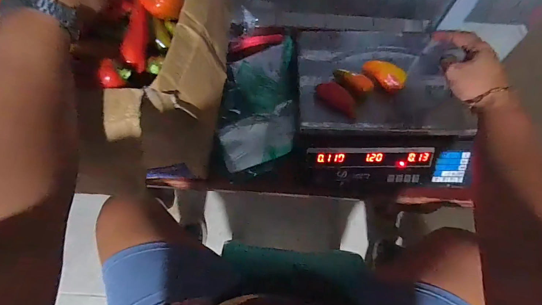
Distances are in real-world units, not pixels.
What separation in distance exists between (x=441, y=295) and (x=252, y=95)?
0.514m

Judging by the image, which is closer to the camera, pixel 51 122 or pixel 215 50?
pixel 51 122

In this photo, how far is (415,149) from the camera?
1.730 feet

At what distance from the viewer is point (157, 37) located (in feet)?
1.227

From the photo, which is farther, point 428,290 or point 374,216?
point 374,216

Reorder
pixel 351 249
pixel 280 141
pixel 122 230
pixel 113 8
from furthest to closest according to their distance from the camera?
pixel 351 249 → pixel 280 141 → pixel 122 230 → pixel 113 8

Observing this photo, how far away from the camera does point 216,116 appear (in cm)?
56.0

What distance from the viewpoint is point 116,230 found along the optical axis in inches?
19.29

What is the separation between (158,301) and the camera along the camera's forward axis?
412 millimetres

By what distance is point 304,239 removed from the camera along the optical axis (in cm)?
93.0

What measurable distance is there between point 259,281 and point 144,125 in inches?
11.05

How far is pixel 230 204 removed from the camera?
973 millimetres

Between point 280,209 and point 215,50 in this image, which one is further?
point 280,209

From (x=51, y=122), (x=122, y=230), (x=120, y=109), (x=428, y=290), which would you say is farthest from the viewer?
(x=122, y=230)

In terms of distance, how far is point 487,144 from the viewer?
322mm

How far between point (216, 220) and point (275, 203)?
8.34 inches

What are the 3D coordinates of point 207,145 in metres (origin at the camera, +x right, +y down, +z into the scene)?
(-0.125, -0.014, 0.548)

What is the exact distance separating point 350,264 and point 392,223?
21.26 inches

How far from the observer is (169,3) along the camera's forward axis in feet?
1.137

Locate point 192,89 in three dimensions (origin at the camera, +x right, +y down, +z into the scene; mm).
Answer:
(-102, -83, 364)

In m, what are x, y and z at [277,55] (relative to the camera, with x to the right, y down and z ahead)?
(0.015, -0.237, 0.681)

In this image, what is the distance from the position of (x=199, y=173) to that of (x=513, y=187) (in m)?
0.472

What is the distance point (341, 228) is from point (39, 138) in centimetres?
87.9
